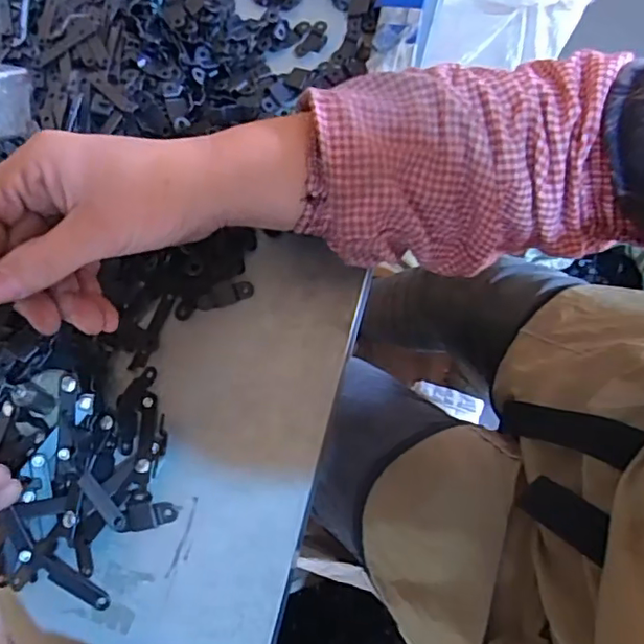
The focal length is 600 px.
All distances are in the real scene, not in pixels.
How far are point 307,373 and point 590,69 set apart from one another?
0.235 metres

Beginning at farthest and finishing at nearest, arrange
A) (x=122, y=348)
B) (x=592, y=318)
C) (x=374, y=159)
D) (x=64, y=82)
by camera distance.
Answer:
(x=592, y=318) → (x=64, y=82) → (x=122, y=348) → (x=374, y=159)

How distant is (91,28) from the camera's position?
1.364 feet

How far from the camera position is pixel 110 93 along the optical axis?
0.398 m

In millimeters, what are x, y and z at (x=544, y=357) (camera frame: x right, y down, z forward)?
(228, 36, 613)

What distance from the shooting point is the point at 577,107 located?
330 mm

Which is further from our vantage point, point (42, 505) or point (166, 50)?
point (166, 50)

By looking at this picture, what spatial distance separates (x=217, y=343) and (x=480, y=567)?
0.274 m

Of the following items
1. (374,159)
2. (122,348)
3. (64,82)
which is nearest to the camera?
(374,159)

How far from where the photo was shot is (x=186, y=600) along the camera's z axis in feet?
1.007

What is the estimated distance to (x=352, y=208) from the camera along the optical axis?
1.026 ft

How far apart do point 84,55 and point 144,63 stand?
0.139ft

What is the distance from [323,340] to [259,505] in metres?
0.100

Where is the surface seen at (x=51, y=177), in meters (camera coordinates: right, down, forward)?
(-0.123, -0.066, 0.271)

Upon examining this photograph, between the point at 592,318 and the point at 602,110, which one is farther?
the point at 592,318

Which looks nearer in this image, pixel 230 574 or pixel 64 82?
pixel 230 574

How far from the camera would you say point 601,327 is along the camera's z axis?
2.020 ft

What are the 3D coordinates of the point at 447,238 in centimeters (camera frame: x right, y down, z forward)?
(7.6, -5.0, 36.0)

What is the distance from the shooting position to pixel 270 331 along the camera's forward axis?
35.8cm

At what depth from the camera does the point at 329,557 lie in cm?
54.4

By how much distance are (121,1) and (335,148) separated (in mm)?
241

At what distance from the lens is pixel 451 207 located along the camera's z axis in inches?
13.13

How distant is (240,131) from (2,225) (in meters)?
0.123
